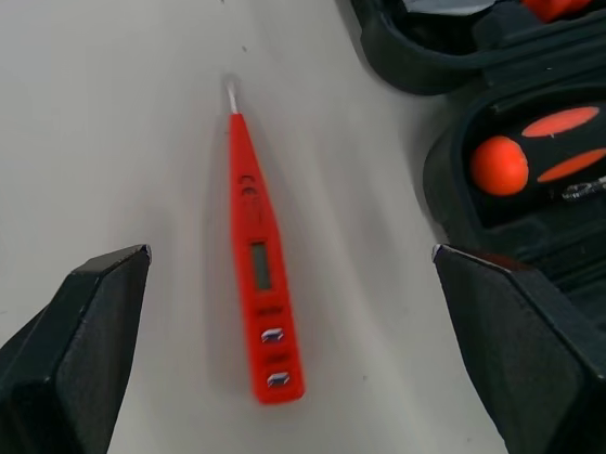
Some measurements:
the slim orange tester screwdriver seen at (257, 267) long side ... 11.8 centimetres
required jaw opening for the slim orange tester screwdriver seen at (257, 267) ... 1.6 centimetres
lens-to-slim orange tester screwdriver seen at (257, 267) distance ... 14.6 centimetres
